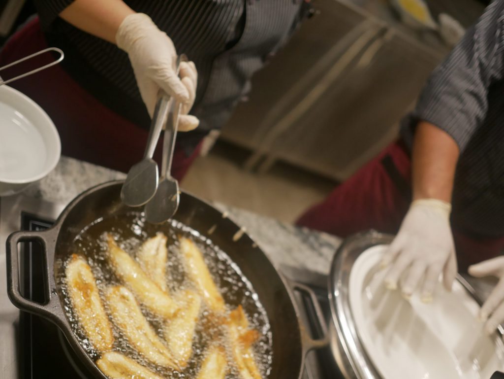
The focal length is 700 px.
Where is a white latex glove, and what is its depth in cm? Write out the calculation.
Location: (158, 65)
Edge pixels: (126, 17), (196, 126)
Apparent size = √((196 − 126)² + (126 − 17)²) = 130 px
Actual size ≈ 18.8 cm
Distance = focal length × actual size / apparent size = 700 × 18.8 / 130 = 101.2 cm
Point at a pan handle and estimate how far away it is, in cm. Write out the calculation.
Location: (15, 272)
Edge pixels: (25, 231), (38, 314)
Apparent size = √((38 − 25)² + (314 − 231)²) = 84 px
Actual size ≈ 9.5 cm
Distance = focal length × actual size / apparent size = 700 × 9.5 / 84 = 79.2 cm
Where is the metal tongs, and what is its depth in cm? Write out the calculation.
Location: (148, 169)
Edge pixels: (148, 220), (180, 55)
Apparent size = √((180 − 148)² + (220 − 55)²) = 168 px
Actual size ≈ 23.0 cm
Distance = focal length × actual size / apparent size = 700 × 23.0 / 168 = 95.8 cm
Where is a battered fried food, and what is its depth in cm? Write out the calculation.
Location: (88, 303)
Edge pixels: (72, 255), (105, 351)
Apparent size = √((105 − 72)² + (351 − 255)²) = 102 px
Actual size ≈ 12.6 cm
Distance = focal length × actual size / apparent size = 700 × 12.6 / 102 = 86.5 cm
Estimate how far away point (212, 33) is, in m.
1.09
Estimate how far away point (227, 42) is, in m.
1.13
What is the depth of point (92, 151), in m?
1.27
